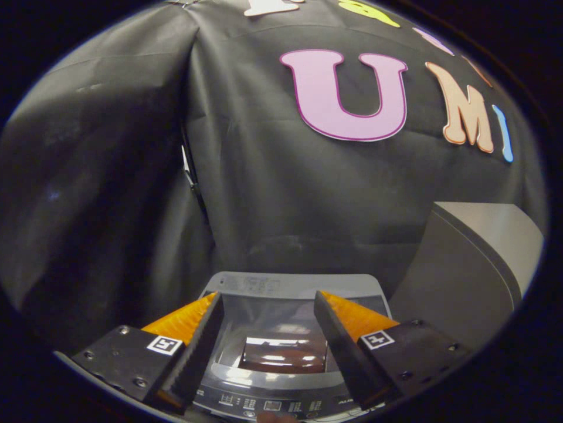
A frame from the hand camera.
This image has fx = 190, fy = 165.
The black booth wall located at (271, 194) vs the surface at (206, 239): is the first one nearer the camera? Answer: Yes.
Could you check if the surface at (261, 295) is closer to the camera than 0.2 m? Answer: No.
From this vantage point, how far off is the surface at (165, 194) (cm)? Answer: 34.1 cm.
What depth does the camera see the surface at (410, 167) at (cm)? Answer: 26.2 cm.
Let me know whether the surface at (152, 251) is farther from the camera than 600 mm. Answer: No.
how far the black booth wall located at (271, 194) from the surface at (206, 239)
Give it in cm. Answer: 21.3 cm.
